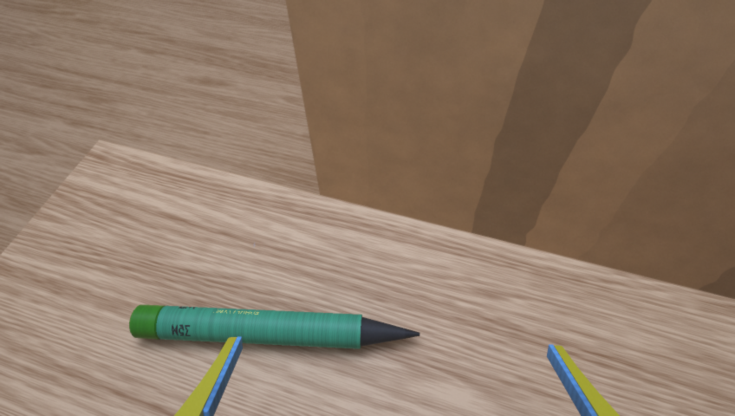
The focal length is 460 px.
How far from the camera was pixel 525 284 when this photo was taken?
23.1cm

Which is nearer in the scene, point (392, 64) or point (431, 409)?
point (431, 409)

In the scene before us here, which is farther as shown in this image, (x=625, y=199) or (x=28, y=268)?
(x=625, y=199)

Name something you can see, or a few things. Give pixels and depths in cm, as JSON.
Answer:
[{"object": "marker", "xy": [262, 327], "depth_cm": 20.6}]

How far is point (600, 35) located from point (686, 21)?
0.07 metres

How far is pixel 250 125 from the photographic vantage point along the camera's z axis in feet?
4.29

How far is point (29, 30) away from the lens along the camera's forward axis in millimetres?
1580

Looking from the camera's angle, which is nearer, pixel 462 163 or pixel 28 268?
pixel 28 268

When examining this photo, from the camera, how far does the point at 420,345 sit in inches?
8.46

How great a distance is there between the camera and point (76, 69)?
146.0 centimetres

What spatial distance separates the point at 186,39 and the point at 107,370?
60.88 inches

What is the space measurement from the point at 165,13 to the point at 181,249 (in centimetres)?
166.1

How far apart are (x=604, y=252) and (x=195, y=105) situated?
3.764 feet

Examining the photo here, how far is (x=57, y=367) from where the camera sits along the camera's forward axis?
212mm

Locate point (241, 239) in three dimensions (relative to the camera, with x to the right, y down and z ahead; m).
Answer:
(-0.068, 0.017, 0.249)

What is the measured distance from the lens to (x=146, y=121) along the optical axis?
1324 millimetres

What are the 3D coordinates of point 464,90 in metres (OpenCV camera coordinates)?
(0.113, -0.137, 0.539)

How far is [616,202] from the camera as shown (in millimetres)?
609
